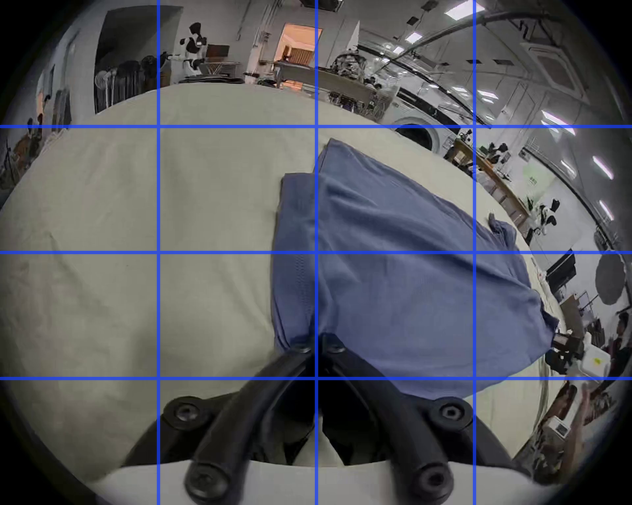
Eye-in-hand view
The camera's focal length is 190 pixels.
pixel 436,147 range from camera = 1124 millimetres
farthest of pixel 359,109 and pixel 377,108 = pixel 359,109
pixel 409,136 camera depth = 1141 millimetres
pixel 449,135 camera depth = 1006 millimetres
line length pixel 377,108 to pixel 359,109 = 254 millimetres
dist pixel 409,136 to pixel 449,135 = 333 millimetres
